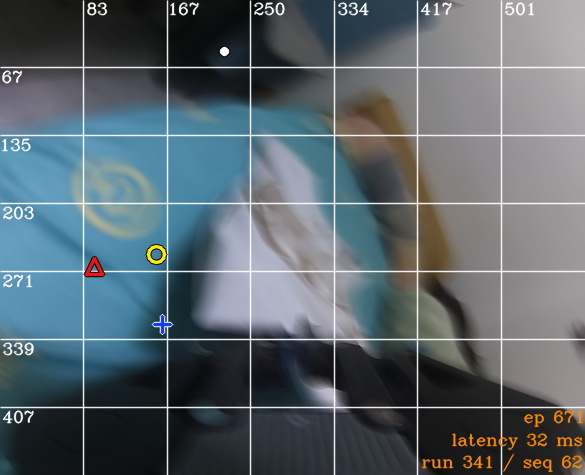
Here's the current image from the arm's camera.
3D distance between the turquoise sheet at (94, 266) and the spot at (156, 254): 6 cm
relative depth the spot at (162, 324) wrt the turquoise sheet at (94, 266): 4 cm
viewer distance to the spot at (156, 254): 24 cm
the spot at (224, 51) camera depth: 76 cm
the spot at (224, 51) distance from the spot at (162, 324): 85 cm
